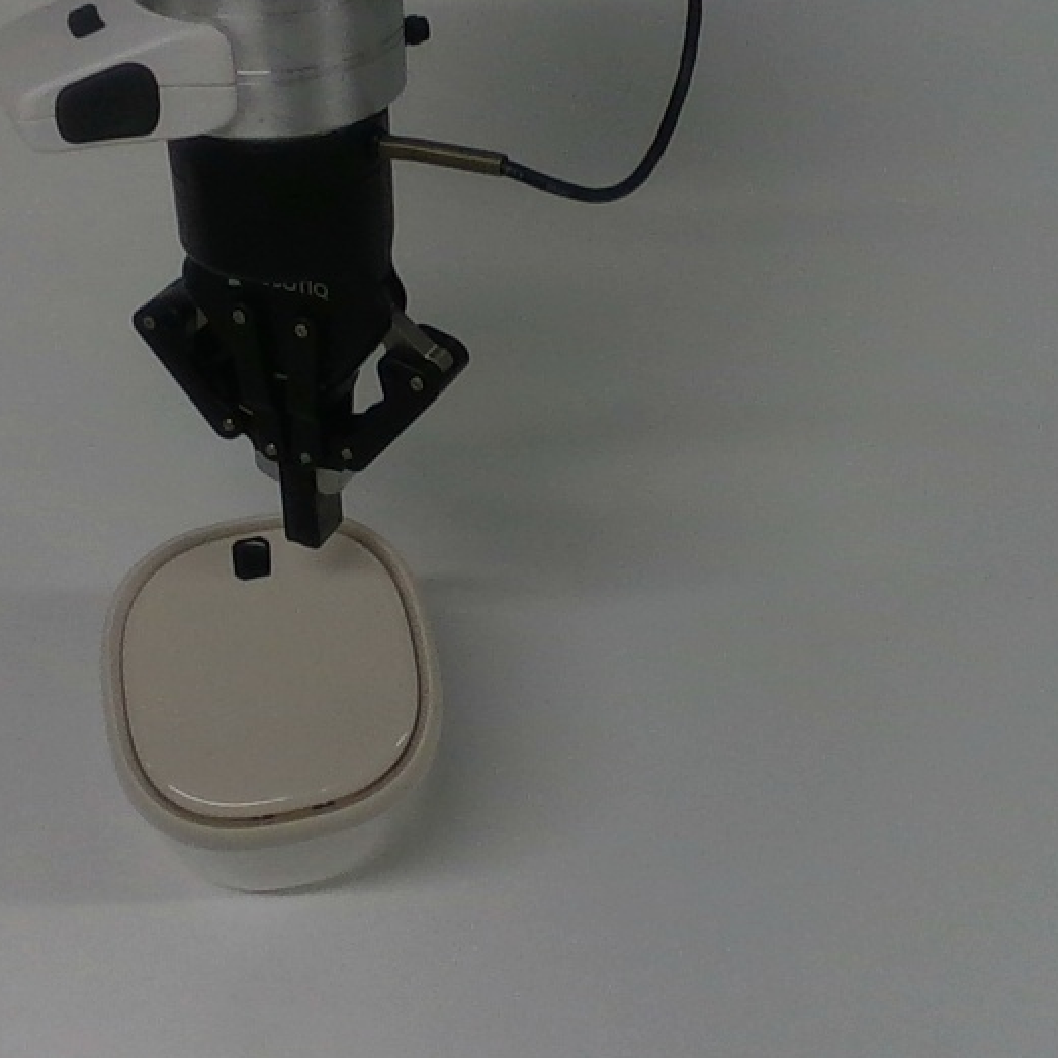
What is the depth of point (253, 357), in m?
0.636
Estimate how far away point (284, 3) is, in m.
0.536
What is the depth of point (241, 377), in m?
0.643
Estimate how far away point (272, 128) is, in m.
0.571
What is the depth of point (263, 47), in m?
0.542
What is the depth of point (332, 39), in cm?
54.8
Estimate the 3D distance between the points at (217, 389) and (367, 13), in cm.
17.0
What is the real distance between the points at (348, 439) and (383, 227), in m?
0.082
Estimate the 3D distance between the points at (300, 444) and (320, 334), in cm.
5.2
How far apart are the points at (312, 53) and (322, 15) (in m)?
0.012
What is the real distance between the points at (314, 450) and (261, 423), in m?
0.022
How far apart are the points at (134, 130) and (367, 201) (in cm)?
8.2
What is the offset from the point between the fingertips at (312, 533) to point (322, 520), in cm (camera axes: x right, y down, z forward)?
0.5, -0.6, -1.6
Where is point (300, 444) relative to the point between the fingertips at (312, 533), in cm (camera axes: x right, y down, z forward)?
-0.1, -3.5, -3.7
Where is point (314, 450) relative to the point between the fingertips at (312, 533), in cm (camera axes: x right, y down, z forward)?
0.4, -3.3, -3.9
